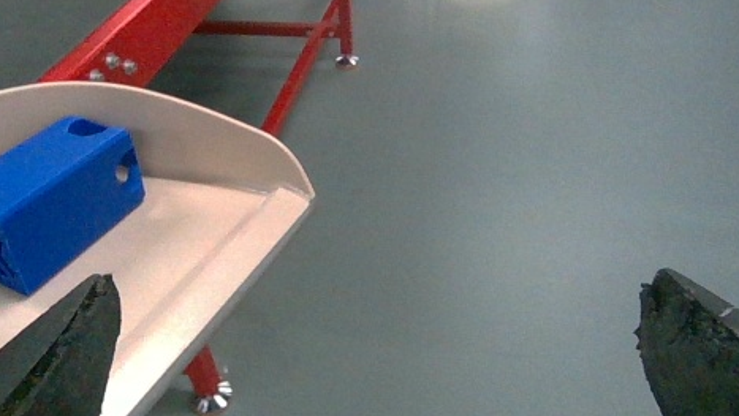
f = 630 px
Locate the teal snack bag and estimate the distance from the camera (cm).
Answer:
This photo doesn't show any teal snack bag.
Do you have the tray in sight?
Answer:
yep
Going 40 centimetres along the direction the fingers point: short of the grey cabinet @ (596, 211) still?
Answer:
This photo doesn't show any grey cabinet.
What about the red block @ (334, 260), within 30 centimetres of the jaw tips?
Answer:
I don't see a red block.
